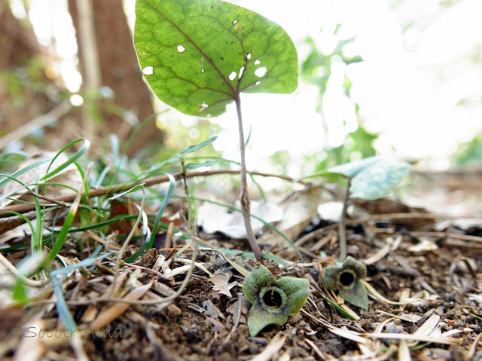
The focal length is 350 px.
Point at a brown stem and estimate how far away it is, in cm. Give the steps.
Pixel: (245, 187)
Edge pixels: (236, 95), (258, 261)
Size in pixels = sqrt((258 - 236)**2 + (261 - 95)**2) = 167 px
Actual size ~ 7.5 cm
Distance from the camera = focal length * actual size / size in pixels = 350 * 7.5 / 167 = 15.7 cm
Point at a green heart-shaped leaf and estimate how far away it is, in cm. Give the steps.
Pixel: (379, 178)
Edge pixels: (351, 193), (408, 163)
Size in pixels = sqrt((408 - 351)**2 + (193 - 163)**2) = 64 px
Actual size ~ 3.6 cm
Distance from the camera = focal length * actual size / size in pixels = 350 * 3.6 / 64 = 19.7 cm
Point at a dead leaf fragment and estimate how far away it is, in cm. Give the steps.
Pixel: (119, 307)
Edge pixels: (92, 328), (153, 281)
Size in pixels = sqrt((153 - 92)**2 + (328 - 281)**2) = 77 px
Actual size ~ 2.6 cm
Distance from the camera = focal length * actual size / size in pixels = 350 * 2.6 / 77 = 11.8 cm
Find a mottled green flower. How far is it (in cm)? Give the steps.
Pixel: (273, 298)
Edge pixels: (248, 314), (307, 279)
Size in pixels = sqrt((307 - 248)**2 + (314 - 279)**2) = 69 px
Actual size ~ 2.7 cm
Distance from the camera = focal length * actual size / size in pixels = 350 * 2.7 / 69 = 13.7 cm
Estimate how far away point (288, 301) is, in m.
0.133
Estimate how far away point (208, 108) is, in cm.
18.2
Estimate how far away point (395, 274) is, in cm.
19.6
